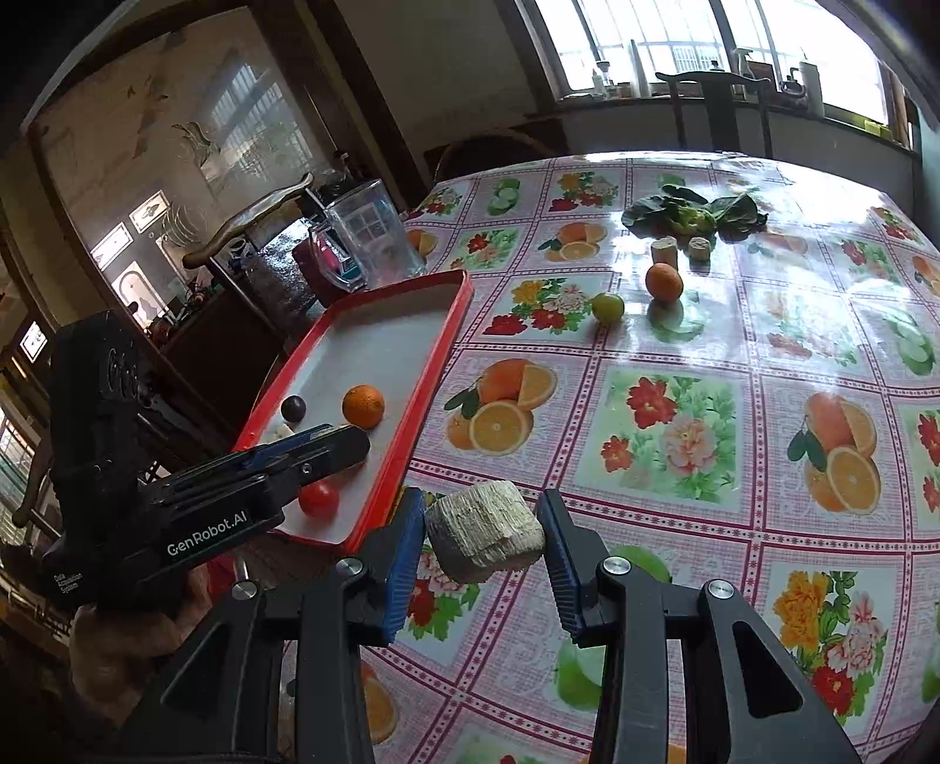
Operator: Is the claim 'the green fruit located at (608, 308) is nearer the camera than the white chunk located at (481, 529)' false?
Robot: yes
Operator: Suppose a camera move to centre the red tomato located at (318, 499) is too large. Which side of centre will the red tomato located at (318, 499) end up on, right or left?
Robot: right
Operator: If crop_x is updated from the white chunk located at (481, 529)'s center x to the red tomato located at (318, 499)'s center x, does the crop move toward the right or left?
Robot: left
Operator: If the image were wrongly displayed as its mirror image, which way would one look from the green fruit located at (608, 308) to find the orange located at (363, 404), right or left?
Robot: right
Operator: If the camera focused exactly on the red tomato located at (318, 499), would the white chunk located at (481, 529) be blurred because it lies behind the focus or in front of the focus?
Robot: in front of the focus
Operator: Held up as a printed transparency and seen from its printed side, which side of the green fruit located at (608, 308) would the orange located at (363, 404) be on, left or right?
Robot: left
